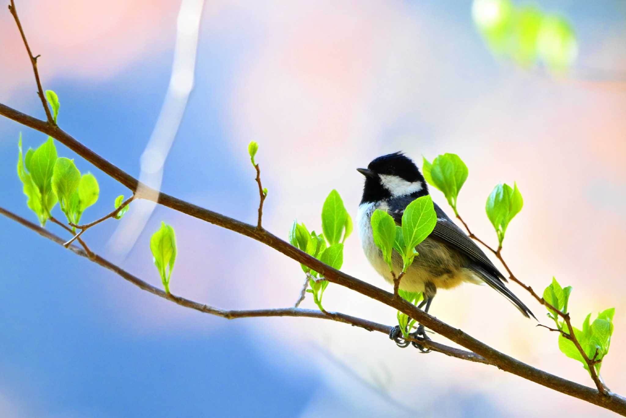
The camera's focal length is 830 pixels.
How far away from the viewer does the leaf cluster near x=323, y=242 sit? Report lengths in inches.
Its depth is about 13 inches.
How far is the green leaf near x=30, y=185 from me, looking through this camera? Report lengths in inches.
I'd estimate 12 inches.
How far is the leaf cluster near x=323, y=242 away from the green leaf near x=30, y=185? Report lengths in inches.
I get 4 inches.
